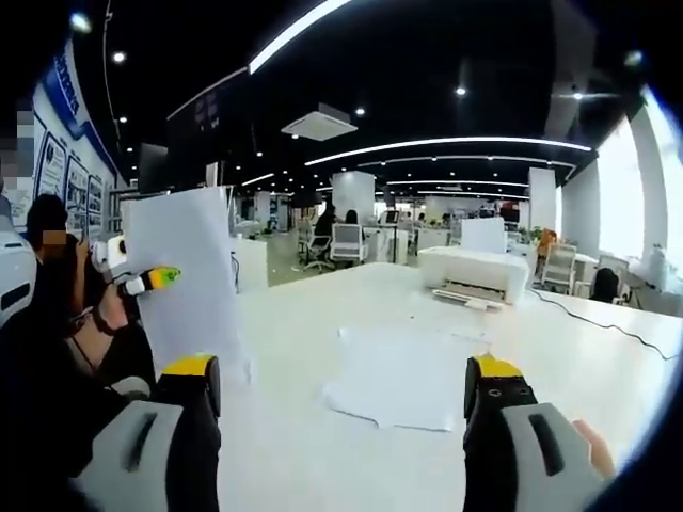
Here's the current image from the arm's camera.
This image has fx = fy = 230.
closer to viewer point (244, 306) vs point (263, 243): point (244, 306)
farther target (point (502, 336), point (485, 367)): point (502, 336)
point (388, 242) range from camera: 13.0 ft
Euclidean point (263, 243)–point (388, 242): 8.0 ft
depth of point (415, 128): 11.3 ft
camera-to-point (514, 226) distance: 14.5 ft
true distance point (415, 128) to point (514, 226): 11.7 ft
